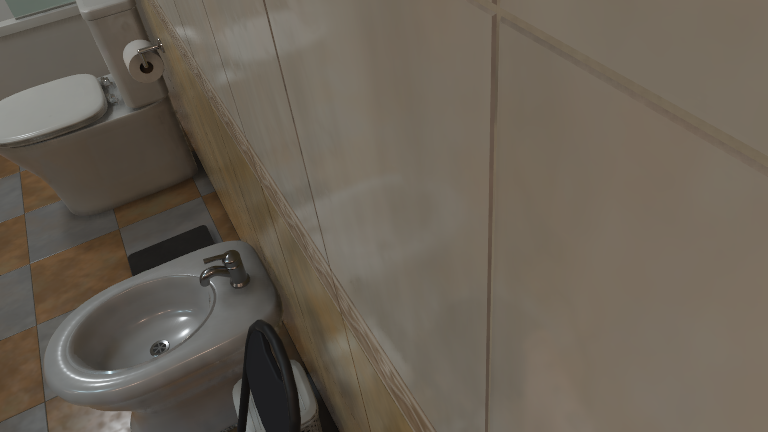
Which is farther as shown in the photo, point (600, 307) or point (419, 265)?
point (419, 265)

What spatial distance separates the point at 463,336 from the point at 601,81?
242 millimetres

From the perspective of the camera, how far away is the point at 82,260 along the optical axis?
2.247 metres

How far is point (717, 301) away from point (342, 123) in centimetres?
31.7

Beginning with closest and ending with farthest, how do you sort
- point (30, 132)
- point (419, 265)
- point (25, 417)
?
point (419, 265) → point (25, 417) → point (30, 132)

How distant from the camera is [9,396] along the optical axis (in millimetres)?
1837

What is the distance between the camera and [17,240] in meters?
2.370

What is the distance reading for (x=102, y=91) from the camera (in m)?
2.250

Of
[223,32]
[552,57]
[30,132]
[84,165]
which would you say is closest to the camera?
[552,57]

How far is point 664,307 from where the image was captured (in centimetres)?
20.0

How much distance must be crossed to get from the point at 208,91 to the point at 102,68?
6.444ft

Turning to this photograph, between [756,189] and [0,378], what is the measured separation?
2227mm

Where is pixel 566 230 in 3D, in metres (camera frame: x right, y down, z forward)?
(0.071, 0.006, 0.234)

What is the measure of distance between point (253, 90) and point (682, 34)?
0.640 meters

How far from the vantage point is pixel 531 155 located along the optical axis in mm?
235

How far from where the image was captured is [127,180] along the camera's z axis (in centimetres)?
240.0

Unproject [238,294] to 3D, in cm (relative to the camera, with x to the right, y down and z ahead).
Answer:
(-36.4, 19.7, 151.6)

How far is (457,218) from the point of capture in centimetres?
32.6

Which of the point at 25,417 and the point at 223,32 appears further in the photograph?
the point at 25,417

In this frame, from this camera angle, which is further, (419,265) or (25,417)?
(25,417)

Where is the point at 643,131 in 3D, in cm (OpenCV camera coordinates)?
(7.6, -2.5, 17.6)

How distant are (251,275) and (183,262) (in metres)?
0.207

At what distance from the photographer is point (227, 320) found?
1459 millimetres
